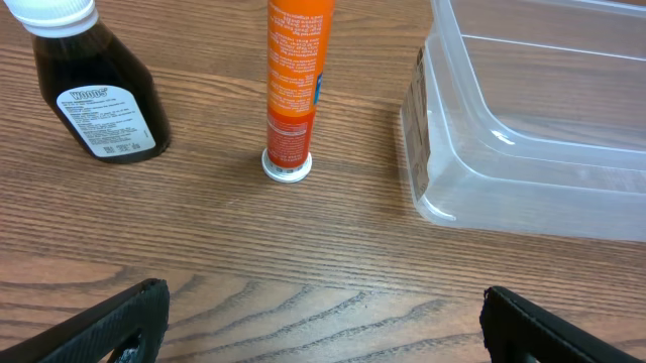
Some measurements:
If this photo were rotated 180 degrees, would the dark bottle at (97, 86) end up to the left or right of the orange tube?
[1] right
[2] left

[1] right

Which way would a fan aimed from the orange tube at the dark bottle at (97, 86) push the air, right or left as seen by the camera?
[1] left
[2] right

[1] left

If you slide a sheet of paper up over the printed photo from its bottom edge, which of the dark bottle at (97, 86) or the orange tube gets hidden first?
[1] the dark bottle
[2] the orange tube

[1] the dark bottle

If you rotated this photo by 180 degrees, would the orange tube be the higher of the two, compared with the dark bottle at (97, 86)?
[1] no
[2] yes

[1] no

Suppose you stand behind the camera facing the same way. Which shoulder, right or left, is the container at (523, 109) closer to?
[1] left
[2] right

[2] right

